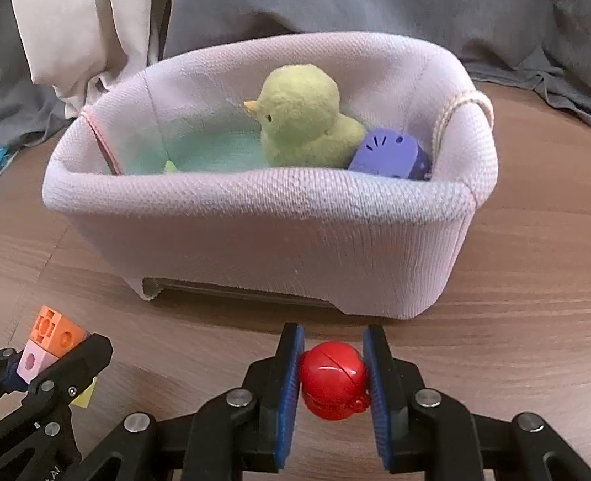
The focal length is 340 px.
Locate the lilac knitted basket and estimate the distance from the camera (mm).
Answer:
(254, 226), 122 mm

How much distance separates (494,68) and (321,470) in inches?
19.06

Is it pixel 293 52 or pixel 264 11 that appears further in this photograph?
pixel 264 11

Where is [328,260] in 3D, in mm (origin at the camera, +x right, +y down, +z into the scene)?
(13, 8, 137)

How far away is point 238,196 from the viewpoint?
0.112 metres

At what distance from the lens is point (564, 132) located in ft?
0.915

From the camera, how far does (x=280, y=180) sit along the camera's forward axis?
109 mm

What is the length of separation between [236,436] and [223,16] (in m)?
0.430

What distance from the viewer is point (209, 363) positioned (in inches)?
7.36

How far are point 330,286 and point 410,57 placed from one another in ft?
0.457

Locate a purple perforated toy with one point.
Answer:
(389, 154)

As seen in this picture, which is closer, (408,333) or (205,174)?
(205,174)

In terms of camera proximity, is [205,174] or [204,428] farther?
[205,174]

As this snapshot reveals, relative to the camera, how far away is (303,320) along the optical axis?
0.196 meters

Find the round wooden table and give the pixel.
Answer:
(590,270)

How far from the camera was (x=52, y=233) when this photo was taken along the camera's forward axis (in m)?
0.298

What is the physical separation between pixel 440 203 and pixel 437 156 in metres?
0.050

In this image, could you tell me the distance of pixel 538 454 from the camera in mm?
45

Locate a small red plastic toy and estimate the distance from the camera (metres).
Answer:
[334,380], 0.088 metres

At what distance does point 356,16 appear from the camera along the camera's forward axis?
35.6 cm

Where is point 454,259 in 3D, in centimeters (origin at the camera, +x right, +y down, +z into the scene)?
(7.2, 0.9, 14.3)

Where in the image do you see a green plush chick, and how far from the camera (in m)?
[303,121], 0.170 m
